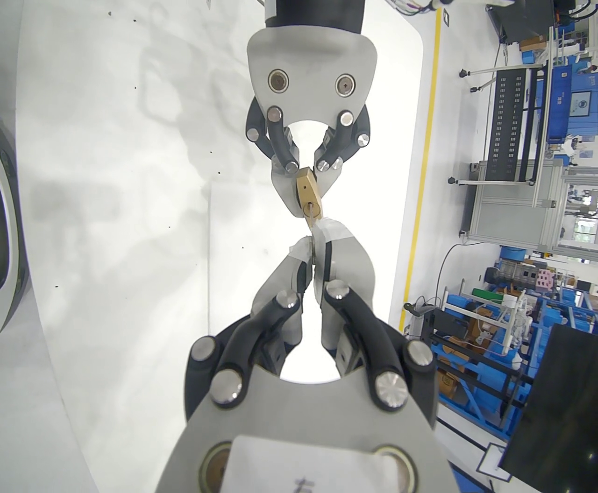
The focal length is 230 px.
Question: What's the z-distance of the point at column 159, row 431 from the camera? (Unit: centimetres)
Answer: 27.9 cm.

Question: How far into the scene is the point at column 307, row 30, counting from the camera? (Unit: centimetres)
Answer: 11.3 cm.

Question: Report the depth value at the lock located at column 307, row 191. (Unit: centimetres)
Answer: 16.6 cm.

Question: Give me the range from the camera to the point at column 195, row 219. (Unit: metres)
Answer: 0.263 m.

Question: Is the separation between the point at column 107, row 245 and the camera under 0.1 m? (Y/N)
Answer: N.

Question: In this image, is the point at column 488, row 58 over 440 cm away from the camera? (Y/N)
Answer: N.

